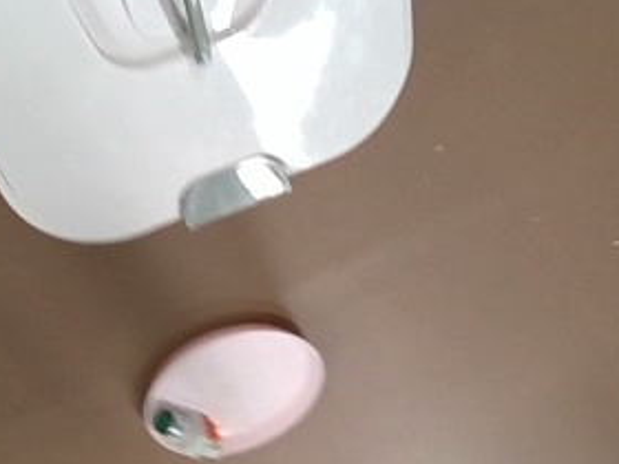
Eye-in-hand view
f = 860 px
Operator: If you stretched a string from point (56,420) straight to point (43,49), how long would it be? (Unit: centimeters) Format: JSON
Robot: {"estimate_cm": 48.0}
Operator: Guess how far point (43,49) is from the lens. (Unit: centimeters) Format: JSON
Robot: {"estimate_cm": 40.0}
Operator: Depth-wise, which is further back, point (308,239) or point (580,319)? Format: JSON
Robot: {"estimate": "point (580,319)"}
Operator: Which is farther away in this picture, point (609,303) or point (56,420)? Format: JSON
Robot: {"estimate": "point (609,303)"}
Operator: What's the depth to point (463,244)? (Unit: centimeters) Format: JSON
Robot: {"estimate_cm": 84.1}
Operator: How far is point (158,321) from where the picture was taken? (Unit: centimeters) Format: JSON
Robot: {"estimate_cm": 75.4}
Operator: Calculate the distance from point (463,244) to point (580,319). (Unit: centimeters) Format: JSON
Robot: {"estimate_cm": 24.1}
